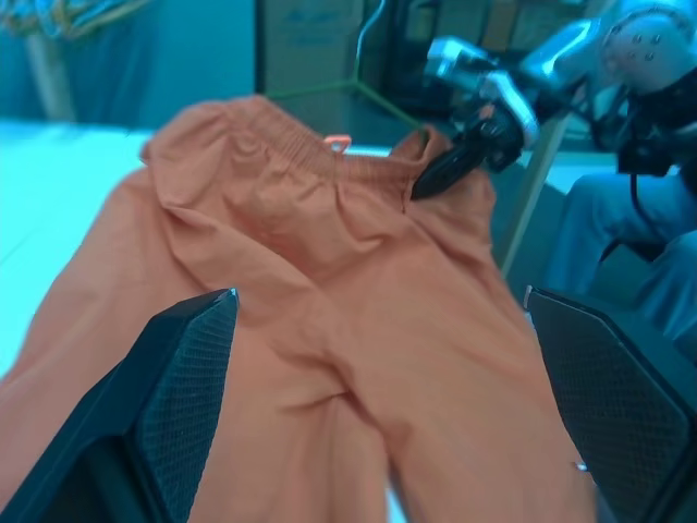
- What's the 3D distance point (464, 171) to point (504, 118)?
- approximately 5.3 cm
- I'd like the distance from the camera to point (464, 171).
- approximately 37.3 cm
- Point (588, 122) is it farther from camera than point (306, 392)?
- yes
